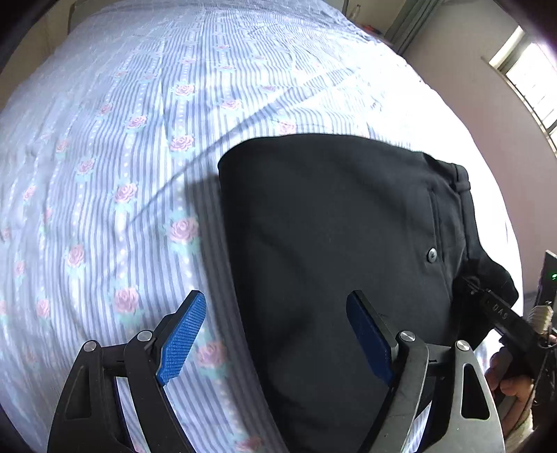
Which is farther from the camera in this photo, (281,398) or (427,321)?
(427,321)

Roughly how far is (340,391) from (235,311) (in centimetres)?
8.9

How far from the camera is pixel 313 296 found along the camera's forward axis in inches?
4.59

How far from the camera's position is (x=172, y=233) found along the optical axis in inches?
5.54

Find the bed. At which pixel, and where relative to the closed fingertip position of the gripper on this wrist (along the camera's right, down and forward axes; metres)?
(146, 146), offset (-0.100, -0.105, 0.003)

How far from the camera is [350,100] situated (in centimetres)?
21.9

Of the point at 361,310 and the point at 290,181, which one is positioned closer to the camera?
the point at 361,310

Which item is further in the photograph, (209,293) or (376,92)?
(376,92)

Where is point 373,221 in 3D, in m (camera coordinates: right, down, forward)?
(0.074, -0.011, 0.148)

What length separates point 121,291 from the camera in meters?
0.12

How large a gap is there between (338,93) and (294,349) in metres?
0.28

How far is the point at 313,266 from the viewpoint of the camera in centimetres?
12.2

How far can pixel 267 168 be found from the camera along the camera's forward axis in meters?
0.13

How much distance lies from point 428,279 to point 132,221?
0.25 m

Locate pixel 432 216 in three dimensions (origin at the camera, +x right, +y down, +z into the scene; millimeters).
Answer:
(167, -21, 182)

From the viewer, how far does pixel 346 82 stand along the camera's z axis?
23.9cm

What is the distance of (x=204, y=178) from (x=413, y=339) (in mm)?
162

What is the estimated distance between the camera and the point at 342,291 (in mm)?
123
